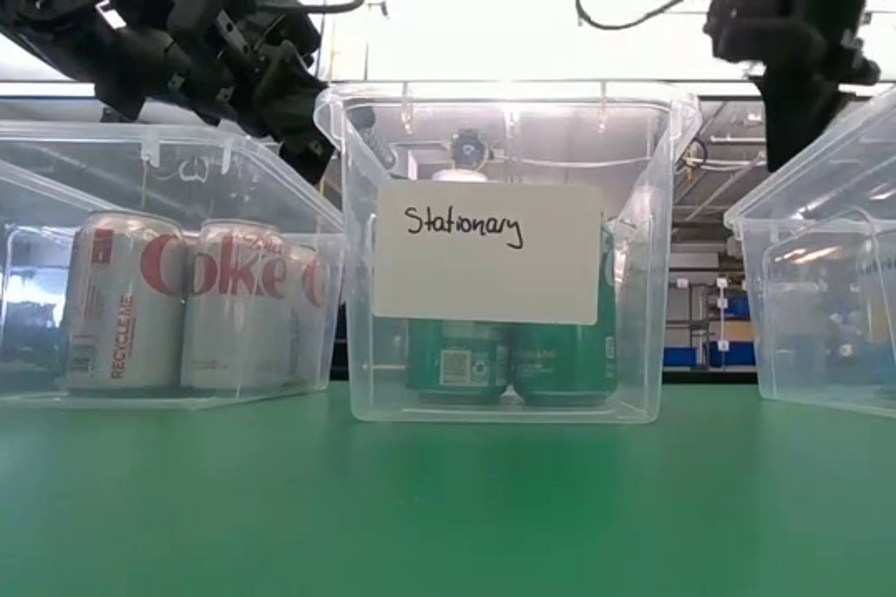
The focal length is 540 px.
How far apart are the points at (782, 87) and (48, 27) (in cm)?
54.6
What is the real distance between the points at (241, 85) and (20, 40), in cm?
19.2
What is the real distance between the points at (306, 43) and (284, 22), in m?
0.03
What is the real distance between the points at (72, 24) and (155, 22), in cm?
5.7
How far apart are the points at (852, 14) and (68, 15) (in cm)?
56.3
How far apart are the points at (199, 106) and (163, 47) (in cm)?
4.7
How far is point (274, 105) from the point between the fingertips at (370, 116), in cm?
6.7
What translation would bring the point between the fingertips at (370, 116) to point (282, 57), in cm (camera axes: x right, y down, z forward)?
-5.8, -3.7, -2.0
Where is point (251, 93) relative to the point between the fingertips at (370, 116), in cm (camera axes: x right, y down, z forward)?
-8.5, -1.3, -1.2
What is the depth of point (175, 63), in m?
0.41
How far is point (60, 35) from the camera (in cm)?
39.8
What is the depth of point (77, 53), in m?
0.41
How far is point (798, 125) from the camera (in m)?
0.41
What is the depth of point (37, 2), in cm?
38.4
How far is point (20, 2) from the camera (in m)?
0.38
